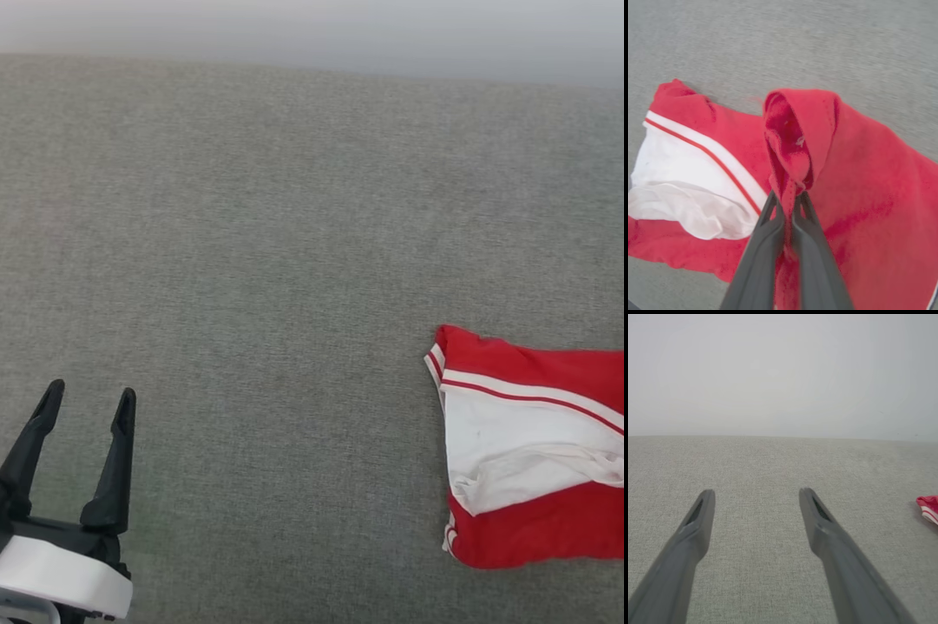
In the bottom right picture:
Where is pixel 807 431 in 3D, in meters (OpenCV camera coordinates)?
(0.075, -0.117, 0.665)

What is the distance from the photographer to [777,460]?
361mm

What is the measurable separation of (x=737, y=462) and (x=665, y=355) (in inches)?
14.04

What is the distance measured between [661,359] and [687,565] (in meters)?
0.570

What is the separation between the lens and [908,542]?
0.249 metres

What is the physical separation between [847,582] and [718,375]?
0.565m

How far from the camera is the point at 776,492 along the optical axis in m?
0.290

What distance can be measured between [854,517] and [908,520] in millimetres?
67

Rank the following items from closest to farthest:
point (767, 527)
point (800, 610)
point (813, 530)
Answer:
point (813, 530) < point (800, 610) < point (767, 527)

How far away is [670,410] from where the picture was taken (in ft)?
1.796

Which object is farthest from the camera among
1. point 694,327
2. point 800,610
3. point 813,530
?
point 694,327

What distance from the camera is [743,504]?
265mm

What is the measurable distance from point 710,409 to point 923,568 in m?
0.550

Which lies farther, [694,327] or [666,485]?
[694,327]

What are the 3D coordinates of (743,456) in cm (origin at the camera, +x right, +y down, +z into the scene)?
(-6.9, -2.2, 36.3)

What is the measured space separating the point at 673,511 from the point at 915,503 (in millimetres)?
313

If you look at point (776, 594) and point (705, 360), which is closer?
point (776, 594)

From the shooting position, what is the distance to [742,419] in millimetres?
604

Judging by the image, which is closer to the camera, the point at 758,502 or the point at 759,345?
the point at 758,502

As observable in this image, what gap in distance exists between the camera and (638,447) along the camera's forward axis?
0.377m

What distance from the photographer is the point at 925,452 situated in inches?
17.85

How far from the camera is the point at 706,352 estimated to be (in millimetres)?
489

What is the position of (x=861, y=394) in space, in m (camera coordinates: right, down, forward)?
(0.222, -0.215, 0.631)
